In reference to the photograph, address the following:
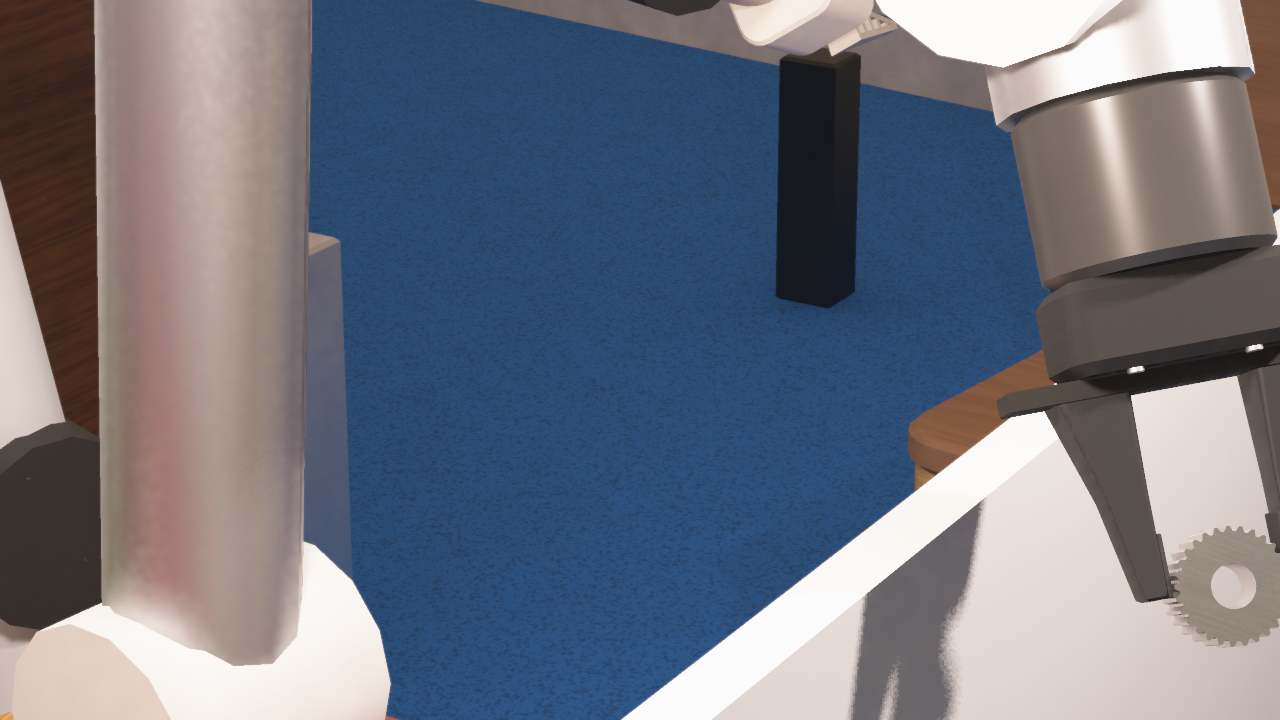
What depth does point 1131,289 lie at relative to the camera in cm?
86.9

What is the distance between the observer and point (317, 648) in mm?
1180

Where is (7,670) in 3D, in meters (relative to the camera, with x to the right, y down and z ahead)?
(-0.275, 0.135, 1.377)

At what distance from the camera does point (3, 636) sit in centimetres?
137.1

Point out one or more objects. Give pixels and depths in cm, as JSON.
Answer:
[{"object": "gear", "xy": [1197, 592], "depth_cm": 87.6}]

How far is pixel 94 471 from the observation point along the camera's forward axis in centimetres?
135.2

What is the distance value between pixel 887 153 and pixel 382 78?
2.742ft

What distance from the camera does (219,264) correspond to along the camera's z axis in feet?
3.567

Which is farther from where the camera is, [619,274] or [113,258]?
[619,274]

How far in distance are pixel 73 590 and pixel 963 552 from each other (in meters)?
0.533

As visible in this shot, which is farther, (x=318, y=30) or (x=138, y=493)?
(x=318, y=30)

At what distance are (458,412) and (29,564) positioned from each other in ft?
7.364

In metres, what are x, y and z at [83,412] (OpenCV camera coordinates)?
(-0.512, 0.048, 2.910)

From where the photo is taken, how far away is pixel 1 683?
1.380 meters

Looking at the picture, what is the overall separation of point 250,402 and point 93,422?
1.850 m

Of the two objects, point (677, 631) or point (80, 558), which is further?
point (677, 631)

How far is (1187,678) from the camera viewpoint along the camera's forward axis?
3.820 ft

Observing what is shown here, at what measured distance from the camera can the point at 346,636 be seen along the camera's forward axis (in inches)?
46.86
